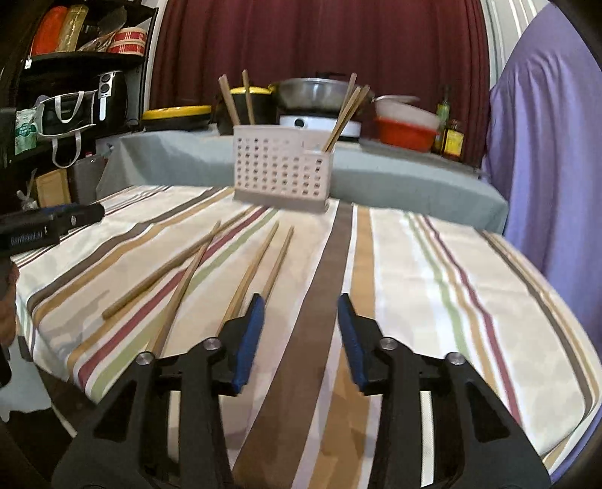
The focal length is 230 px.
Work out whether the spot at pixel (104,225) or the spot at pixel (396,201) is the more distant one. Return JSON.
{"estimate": "spot at pixel (396,201)"}
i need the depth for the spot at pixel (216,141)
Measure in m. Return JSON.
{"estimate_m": 0.612}
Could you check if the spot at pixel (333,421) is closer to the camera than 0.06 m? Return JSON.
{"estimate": false}
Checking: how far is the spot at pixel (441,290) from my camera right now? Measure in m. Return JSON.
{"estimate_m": 0.220}
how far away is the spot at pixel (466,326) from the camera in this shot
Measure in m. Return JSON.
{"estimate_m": 0.168}
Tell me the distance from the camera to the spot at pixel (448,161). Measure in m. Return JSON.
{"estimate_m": 0.527}
